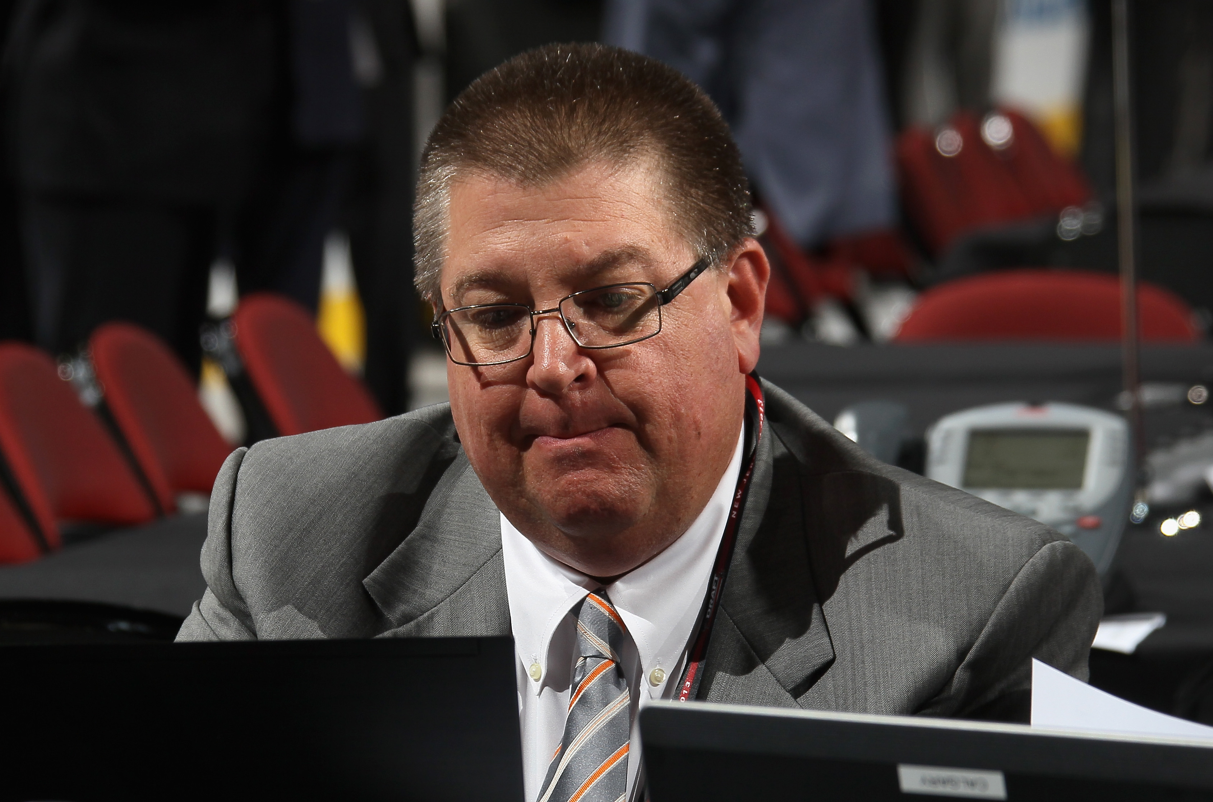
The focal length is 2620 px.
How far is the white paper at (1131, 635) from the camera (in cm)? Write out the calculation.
Opposite edges: (1098, 626), (1164, 623)
Physical size ≈ 7.5 cm
Size in pixels = sqrt((1164 - 1098)^2 + (626 - 623)^2) = 66 px
Distance from the camera = focal length * physical size / size in pixels = 2620 * 7.5 / 66 = 297.7 cm
